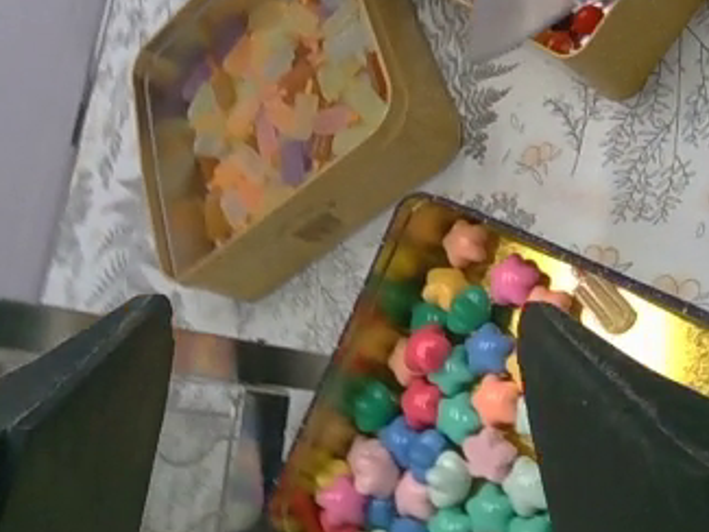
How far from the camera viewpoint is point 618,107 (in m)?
0.384

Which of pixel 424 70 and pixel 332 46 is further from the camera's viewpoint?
pixel 332 46

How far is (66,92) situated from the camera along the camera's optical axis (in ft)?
2.437

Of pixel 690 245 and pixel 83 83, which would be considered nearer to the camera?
pixel 690 245

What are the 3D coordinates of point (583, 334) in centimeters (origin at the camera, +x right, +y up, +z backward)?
(3.3, -1.0, -12.4)

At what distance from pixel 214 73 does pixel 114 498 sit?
0.484 metres

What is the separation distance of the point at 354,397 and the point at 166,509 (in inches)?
7.19

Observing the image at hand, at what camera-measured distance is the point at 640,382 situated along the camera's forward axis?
0.343 ft

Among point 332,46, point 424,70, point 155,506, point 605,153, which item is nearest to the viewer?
point 605,153

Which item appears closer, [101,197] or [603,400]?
[603,400]

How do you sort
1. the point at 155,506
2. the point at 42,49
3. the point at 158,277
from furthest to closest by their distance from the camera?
the point at 42,49 → the point at 158,277 → the point at 155,506

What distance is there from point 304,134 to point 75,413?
0.405 metres

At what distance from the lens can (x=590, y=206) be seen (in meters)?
0.383

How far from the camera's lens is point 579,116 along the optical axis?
1.298 feet

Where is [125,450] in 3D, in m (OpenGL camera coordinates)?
(-0.033, -0.026, -0.125)

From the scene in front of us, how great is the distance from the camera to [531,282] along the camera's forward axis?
379mm

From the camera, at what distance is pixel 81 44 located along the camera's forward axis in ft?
2.469

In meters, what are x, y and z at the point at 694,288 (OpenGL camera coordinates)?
(0.137, -0.009, -0.345)

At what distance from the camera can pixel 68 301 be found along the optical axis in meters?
0.660

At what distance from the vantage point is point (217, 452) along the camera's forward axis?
513mm

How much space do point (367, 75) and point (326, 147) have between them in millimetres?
47

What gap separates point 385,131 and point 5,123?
0.432 metres

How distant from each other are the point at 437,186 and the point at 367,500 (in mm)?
160
